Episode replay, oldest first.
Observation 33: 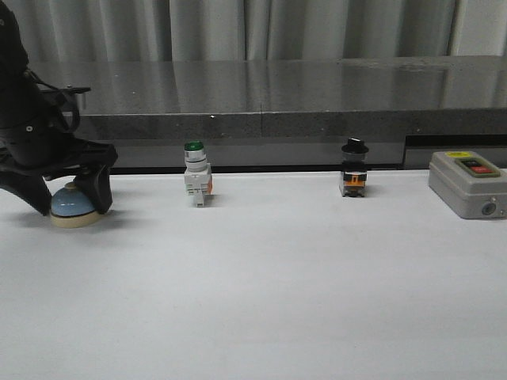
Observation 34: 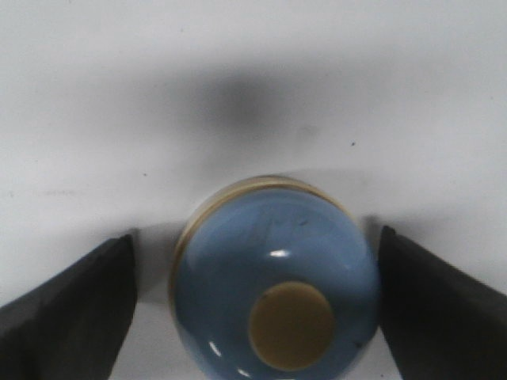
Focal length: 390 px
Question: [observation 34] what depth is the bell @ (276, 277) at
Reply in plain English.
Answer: I'd estimate 9.4 centimeters.

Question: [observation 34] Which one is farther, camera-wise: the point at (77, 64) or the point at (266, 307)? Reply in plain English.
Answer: The point at (77, 64) sits farther back.

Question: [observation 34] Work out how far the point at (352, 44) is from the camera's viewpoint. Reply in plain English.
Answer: Roughly 13.3 centimeters.

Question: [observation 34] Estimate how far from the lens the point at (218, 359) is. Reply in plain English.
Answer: About 9.6 centimeters from the camera.

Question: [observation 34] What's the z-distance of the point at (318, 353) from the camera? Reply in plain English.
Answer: About 9.1 centimeters.

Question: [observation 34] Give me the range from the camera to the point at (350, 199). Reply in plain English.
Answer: Close to 13.5 centimeters.

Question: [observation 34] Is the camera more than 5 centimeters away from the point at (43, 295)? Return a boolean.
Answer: True

